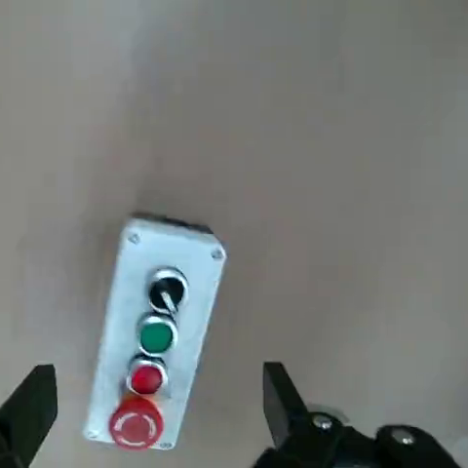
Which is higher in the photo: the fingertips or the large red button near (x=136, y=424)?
the fingertips
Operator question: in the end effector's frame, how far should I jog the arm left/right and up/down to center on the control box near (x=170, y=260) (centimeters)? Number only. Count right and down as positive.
-0.1, -2.6
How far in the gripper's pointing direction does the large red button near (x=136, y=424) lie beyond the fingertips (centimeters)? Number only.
9.2
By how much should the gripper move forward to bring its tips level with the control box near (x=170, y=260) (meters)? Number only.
0.101
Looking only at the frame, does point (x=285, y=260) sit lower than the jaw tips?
no
